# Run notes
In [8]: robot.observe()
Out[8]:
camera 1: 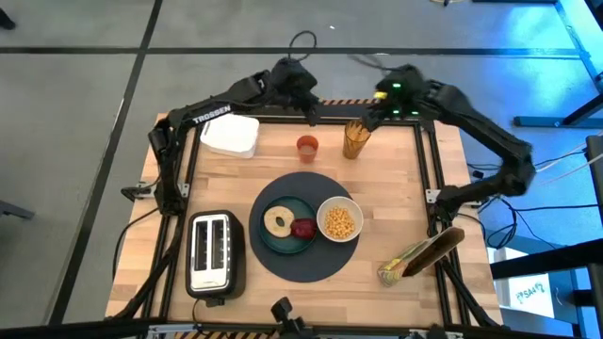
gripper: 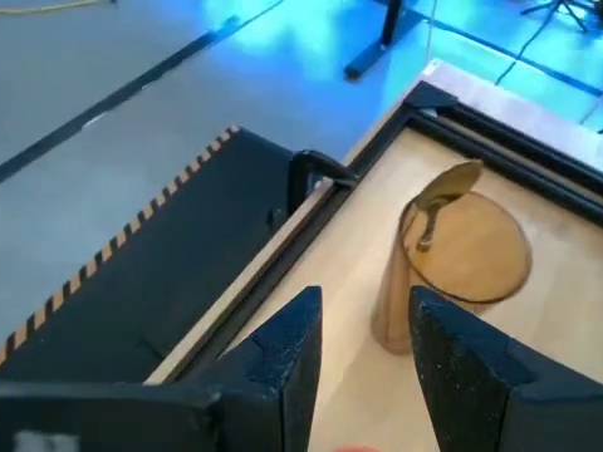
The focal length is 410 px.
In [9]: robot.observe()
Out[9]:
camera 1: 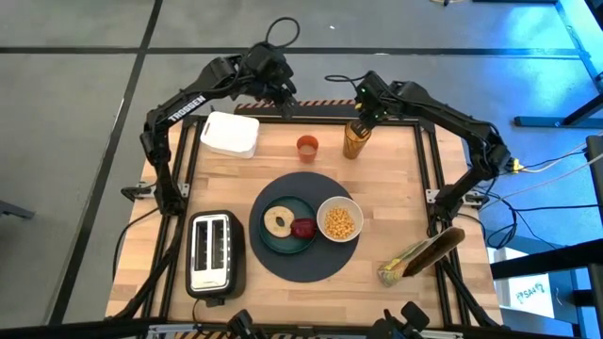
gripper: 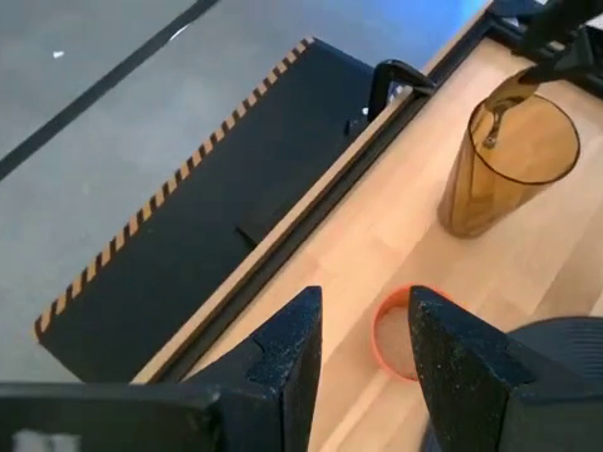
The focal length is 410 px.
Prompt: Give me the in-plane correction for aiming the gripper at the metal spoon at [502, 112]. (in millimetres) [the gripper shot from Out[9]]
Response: Right: 142 millimeters / up: 32 millimeters.

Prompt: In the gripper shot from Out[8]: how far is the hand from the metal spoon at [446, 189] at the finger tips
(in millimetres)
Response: 193 millimeters.

